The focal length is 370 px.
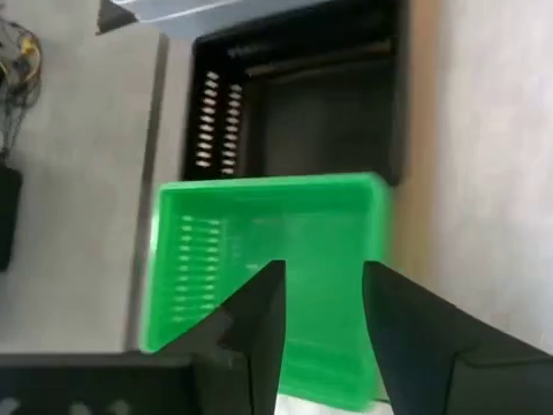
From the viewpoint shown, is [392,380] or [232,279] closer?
[392,380]

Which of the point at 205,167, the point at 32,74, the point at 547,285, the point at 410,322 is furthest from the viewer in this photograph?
the point at 32,74

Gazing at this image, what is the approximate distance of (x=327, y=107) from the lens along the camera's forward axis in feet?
1.034

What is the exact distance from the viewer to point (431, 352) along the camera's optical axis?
2.48 inches

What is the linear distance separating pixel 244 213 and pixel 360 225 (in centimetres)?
10.3

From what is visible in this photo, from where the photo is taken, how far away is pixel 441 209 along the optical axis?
0.258 m

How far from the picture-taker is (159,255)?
27.7 cm

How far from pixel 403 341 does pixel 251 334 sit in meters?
0.032

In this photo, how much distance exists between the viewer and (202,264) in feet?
1.041

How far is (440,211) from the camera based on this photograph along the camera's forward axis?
0.847ft

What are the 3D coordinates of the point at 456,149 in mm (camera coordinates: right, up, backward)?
(127, 41, -258)

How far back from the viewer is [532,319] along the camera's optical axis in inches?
8.75

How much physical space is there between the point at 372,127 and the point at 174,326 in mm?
216

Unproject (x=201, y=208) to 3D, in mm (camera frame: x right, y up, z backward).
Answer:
(-63, -1, -317)

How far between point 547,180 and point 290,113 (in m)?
0.203

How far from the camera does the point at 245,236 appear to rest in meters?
0.335

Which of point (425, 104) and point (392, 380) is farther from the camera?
point (425, 104)

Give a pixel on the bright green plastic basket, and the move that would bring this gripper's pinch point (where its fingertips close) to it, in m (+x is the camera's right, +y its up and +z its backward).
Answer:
(323, 254), offset (0.023, -0.017, -0.188)
